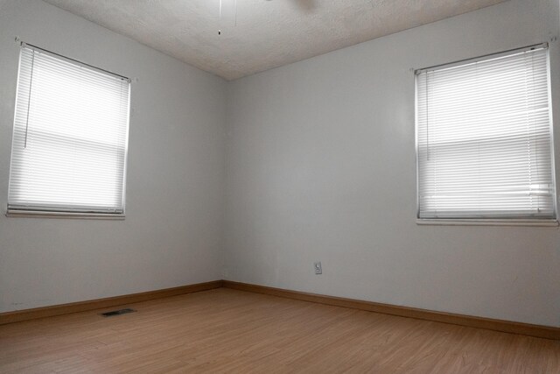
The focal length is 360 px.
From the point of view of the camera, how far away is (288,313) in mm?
3725

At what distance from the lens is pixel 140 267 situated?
418 cm

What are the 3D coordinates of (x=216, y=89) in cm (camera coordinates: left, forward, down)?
(93, 532, -142)

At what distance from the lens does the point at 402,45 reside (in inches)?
154

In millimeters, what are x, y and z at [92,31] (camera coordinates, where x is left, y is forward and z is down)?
(1991, 3859, -1643)

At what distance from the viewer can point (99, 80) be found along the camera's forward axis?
393 cm

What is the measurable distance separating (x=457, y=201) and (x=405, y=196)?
1.59 ft

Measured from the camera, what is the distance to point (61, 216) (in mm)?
3533

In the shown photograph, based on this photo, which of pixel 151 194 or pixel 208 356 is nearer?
pixel 208 356

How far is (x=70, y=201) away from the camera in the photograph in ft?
12.0

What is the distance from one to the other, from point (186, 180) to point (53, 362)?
275 centimetres

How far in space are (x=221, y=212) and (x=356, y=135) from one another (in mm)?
2265

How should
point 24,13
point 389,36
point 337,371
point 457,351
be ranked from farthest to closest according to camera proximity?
point 389,36 > point 24,13 > point 457,351 > point 337,371

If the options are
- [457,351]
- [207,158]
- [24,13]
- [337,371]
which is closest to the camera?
[337,371]

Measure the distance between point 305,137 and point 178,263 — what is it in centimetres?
227

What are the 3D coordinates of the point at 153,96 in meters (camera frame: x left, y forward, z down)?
(1.55, 4.45, -1.10)

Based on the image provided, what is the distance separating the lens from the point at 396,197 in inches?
150

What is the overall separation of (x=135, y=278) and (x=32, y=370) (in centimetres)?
191

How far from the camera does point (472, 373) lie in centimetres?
227

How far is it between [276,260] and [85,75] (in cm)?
304

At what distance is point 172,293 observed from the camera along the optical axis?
14.8ft

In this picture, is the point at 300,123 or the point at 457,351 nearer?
the point at 457,351

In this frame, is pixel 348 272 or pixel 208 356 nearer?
pixel 208 356
